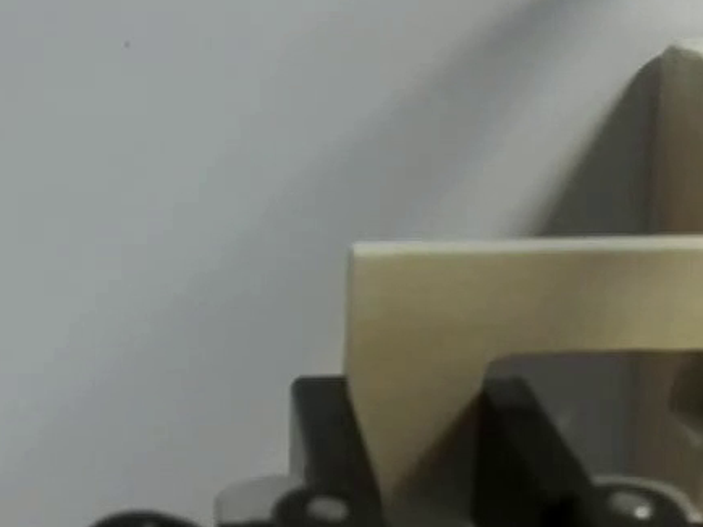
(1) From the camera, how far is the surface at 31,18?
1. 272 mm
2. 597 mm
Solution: 1
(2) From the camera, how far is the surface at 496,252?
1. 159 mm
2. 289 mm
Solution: 1
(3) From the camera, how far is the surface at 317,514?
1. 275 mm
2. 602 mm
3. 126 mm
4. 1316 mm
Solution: 3
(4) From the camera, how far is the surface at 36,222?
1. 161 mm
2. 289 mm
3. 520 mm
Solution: 2
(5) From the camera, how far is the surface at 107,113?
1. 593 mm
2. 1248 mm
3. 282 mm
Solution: 3
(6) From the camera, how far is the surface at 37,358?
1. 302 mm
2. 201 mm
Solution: 1
